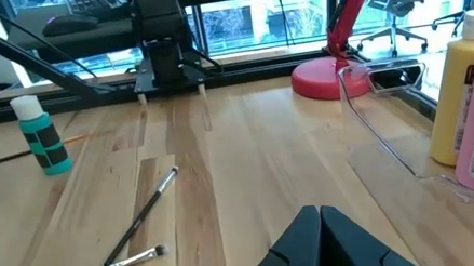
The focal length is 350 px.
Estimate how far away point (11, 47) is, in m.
0.557
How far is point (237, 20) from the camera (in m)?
3.323
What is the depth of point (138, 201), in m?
0.391
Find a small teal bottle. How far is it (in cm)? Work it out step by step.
Location: (37, 125)
Edge pixels: (23, 97), (59, 173)
Size in pixels = sqrt((59 - 23)**2 + (173 - 97)**2) = 84 px
True size ~ 10.1 cm
Depth = focal length * true size / size in pixels = 350 * 10.1 / 84 = 42.1 cm
